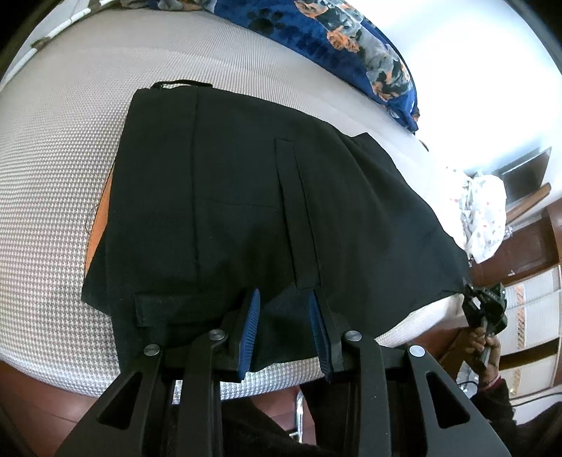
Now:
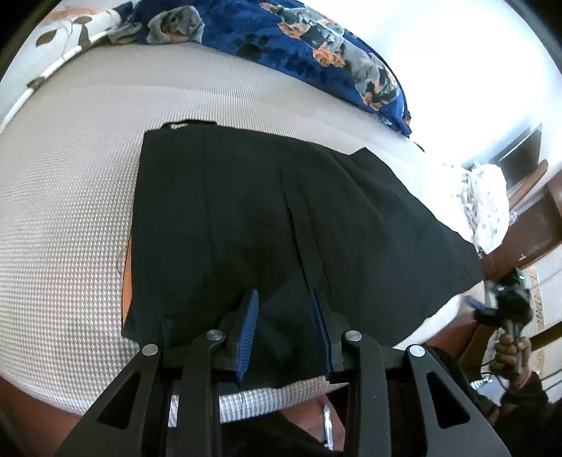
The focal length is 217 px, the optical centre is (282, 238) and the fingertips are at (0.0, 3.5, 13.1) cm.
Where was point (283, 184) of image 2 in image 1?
[278, 157]
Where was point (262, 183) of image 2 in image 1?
[252, 154]
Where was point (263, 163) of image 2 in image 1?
[257, 132]
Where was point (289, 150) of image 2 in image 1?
[290, 122]
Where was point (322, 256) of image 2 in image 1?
[313, 236]
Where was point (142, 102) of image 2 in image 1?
[142, 64]
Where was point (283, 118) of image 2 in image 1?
[288, 93]
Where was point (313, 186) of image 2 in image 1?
[309, 164]
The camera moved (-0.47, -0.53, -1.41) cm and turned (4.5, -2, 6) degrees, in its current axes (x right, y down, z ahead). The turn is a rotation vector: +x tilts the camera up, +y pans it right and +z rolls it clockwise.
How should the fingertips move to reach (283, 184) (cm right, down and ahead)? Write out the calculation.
Match in image 1: (278, 157)
Lens distortion: too large to triangulate
Estimated depth ≈ 16.2 cm
Right of the camera = (x - centre x) · depth / focal length = (283 - 282) · 16.2 / 217 = 0.1 cm
Down from the camera = (y - centre y) · depth / focal length = (184 - 238) · 16.2 / 217 = -4.0 cm
From the fingertips = (right, down, depth) - fingertips = (0.1, -4.0, 16.2) - (0.0, 3.5, 13.1) = (0.1, -7.5, 3.1) cm
If I closed now, would that point be between the fingertips? no
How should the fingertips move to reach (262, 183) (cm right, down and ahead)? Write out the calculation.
Match in image 1: (252, 154)
Lens distortion: small
With the camera's turn undone = (252, 154) rotated by (-4.5, 2, -6) degrees = (253, 176)
Shift in x = 253 - 262 = -9 px, too small to triangulate
Estimated depth ≈ 15.2 cm
Right of the camera = (x - centre x) · depth / focal length = (262 - 282) · 15.2 / 217 = -1.4 cm
Down from the camera = (y - centre y) · depth / focal length = (183 - 238) · 15.2 / 217 = -3.9 cm
From the fingertips = (right, down, depth) - fingertips = (-1.4, -3.9, 15.2) - (0.0, 3.5, 13.1) = (-1.4, -7.4, 2.1) cm
If I closed now, would that point be between the fingertips? no
